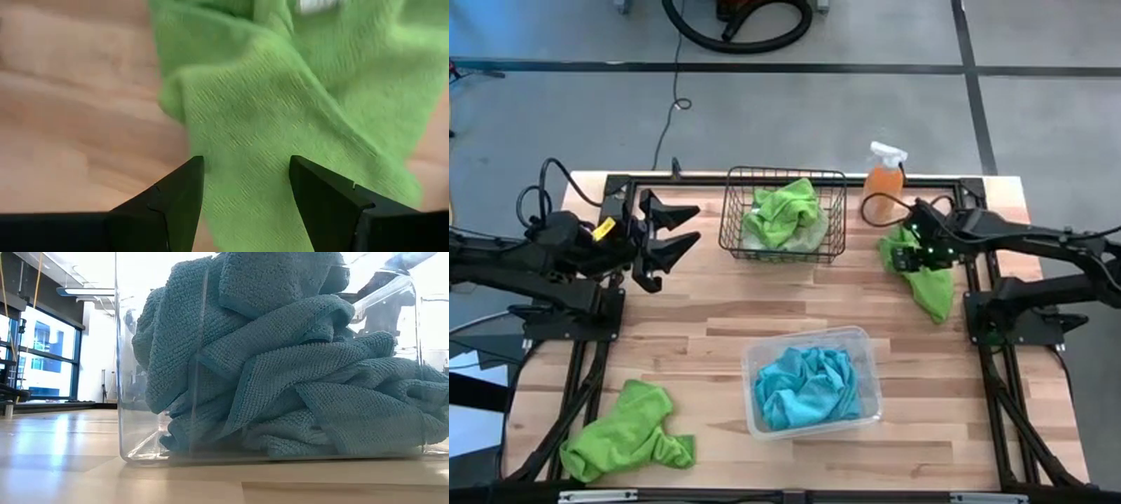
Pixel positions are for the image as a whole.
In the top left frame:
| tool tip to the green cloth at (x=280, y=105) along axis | 2 centimetres |
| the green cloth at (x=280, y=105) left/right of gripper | right |
